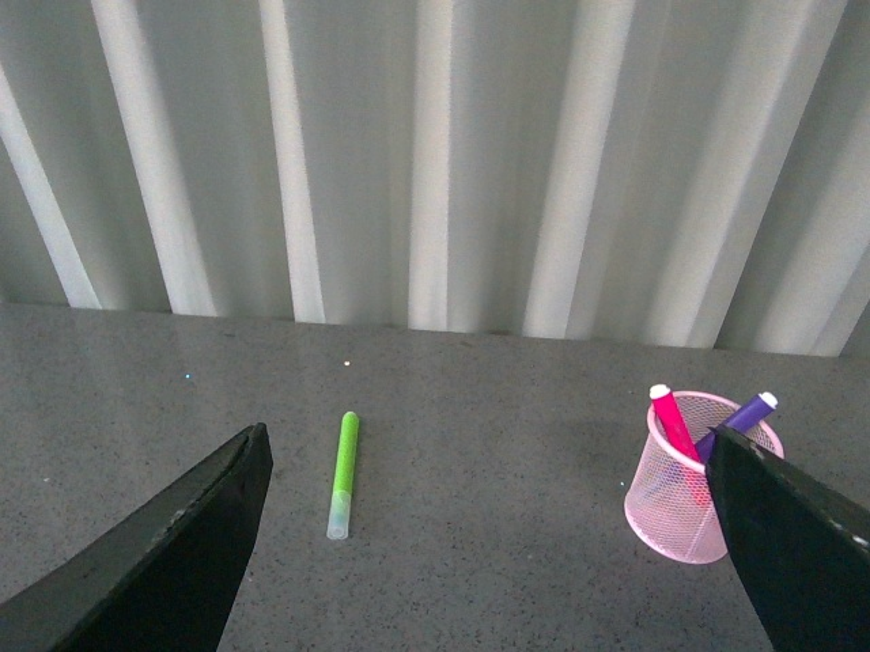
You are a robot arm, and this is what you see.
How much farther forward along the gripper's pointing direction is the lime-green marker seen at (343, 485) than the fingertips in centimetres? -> 24.3
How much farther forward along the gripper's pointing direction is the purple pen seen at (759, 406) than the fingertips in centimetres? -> 22.4
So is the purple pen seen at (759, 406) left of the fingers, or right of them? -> right
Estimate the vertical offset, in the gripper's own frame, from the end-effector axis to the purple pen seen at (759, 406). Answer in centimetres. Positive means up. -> -16.4
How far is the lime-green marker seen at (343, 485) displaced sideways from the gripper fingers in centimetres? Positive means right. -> -8.3
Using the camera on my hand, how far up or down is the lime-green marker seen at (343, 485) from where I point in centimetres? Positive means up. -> -25.8
